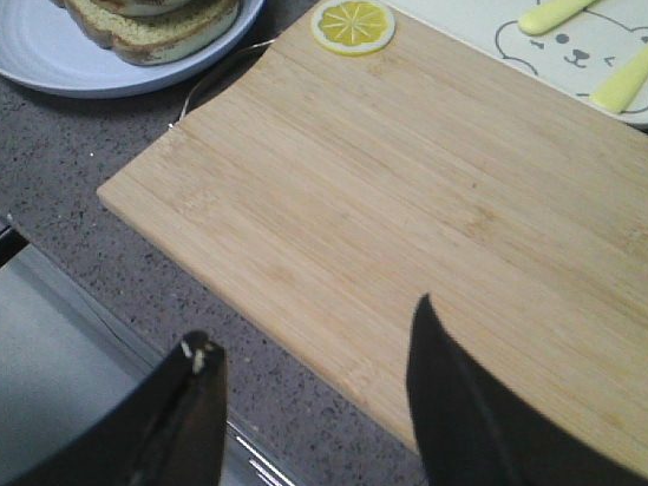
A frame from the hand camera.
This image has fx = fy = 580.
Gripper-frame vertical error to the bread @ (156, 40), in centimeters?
It's 4.0 centimeters up in the gripper's frame.
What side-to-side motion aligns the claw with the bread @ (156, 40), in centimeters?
10.4 centimeters to the left, approximately.
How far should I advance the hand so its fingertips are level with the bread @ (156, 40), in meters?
About 0.315 meters along the axis.
